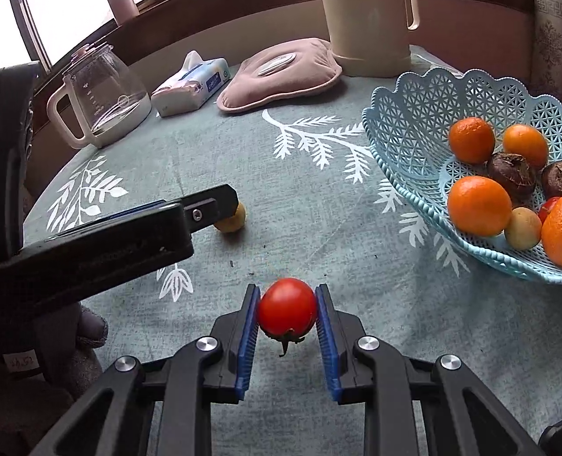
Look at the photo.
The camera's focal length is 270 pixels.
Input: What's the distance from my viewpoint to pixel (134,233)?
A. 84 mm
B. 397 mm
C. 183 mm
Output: A
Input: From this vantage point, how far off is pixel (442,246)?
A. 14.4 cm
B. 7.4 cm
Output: A
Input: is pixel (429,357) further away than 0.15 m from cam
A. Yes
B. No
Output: B
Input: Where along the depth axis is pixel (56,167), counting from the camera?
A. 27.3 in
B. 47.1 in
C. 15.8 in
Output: A
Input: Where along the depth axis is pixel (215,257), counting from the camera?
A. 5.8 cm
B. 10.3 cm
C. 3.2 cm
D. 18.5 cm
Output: D
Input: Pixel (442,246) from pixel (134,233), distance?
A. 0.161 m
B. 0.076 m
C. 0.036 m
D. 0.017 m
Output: A
